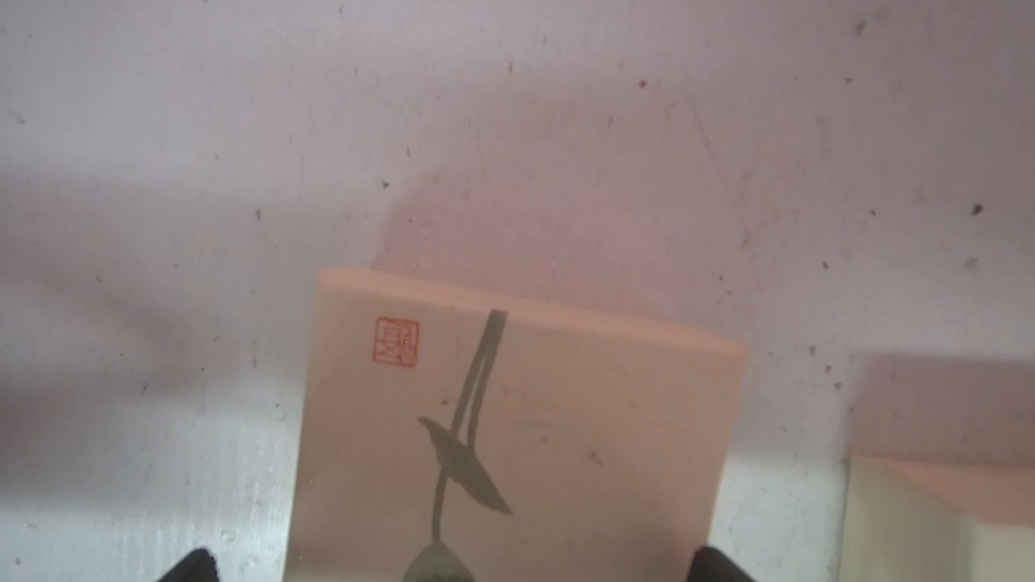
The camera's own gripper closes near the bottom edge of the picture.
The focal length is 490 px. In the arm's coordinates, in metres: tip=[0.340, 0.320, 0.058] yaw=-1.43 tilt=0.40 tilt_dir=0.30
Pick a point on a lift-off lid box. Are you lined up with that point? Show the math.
Lift-off lid box: at (503, 491)
Going straight down, the gripper lands at: (459, 565)
Offset right in the image ≈ 0.008 m
Offset up in the image ≈ 0.014 m
Image right, in the arm's axes = (cos(yaw), sin(yaw)) = (cos(-1.43), sin(-1.43)) = (0.140, -0.990)
Image up, in the arm's axes = (-sin(yaw), cos(yaw)) = (0.990, 0.140)
Move = offset right × image right + offset up × image up = 0.008 × (0.140, -0.990) + 0.014 × (0.990, 0.140) = (0.015, -0.006) m
New position = tip + move = (0.340, 0.320) + (0.015, -0.006) = (0.355, 0.314) m
Distance to move = √(0.015² + (-0.006)²) = 0.016 m
Lined up (within 0.02 m)? 0.016 < 0.02, so yes
